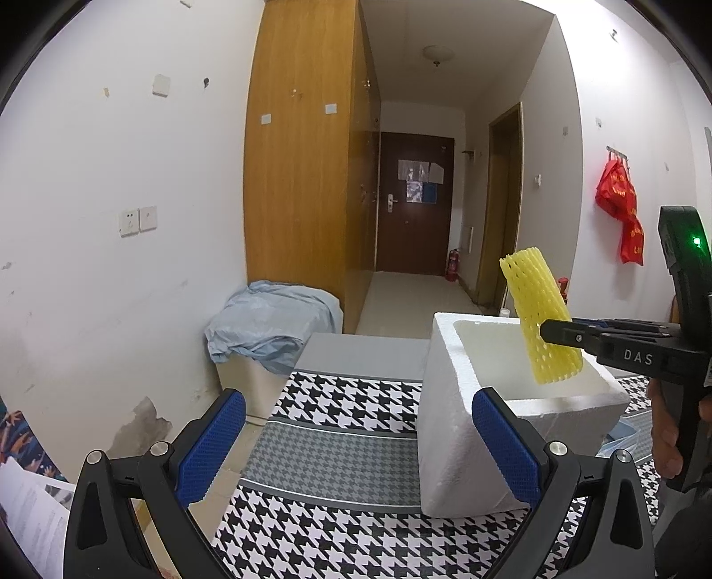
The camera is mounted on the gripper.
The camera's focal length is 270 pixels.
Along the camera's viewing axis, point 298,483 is 26.2 cm out.
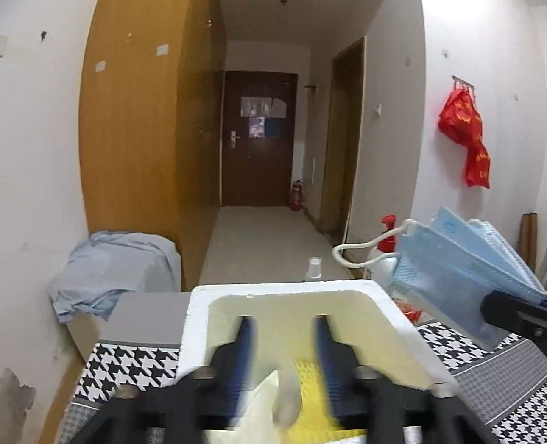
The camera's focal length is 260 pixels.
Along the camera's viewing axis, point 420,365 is 13.8 cm out.
